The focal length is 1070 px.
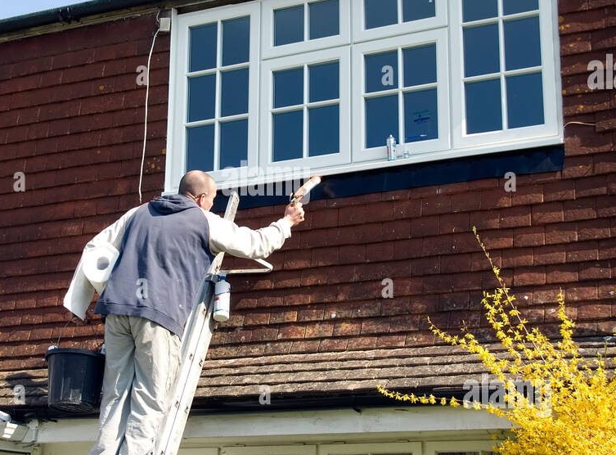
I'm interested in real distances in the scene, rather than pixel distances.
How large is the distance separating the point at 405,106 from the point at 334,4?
1.07 m

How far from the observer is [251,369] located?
7149 mm

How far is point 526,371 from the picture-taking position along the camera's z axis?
18.8 ft

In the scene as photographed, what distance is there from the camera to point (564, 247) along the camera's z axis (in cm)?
674

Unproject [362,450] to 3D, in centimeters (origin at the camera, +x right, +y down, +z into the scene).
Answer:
(37, 149, 716)

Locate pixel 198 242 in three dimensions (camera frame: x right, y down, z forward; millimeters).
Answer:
(-605, 83, 5860)

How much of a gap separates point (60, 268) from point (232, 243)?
8.92 ft

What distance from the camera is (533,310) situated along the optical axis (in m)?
6.68

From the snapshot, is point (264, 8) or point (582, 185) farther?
point (264, 8)

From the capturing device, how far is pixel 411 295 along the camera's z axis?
7051mm

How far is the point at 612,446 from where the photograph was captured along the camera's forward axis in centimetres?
518

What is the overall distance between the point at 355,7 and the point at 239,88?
106cm

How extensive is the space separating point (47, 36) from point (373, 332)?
159 inches

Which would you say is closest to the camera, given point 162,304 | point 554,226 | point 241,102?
point 162,304

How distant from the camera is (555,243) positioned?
6.77 m

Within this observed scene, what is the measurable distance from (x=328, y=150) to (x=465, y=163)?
3.42 ft

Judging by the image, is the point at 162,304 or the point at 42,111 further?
the point at 42,111

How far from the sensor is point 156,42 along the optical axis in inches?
335

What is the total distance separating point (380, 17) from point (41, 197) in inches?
121

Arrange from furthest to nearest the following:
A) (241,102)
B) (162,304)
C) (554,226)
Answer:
(241,102) > (554,226) > (162,304)

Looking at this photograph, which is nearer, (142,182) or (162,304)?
(162,304)

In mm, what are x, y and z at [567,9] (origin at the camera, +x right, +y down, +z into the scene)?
(1735, -1461, 7206)

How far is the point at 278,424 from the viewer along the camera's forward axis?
6.85 metres
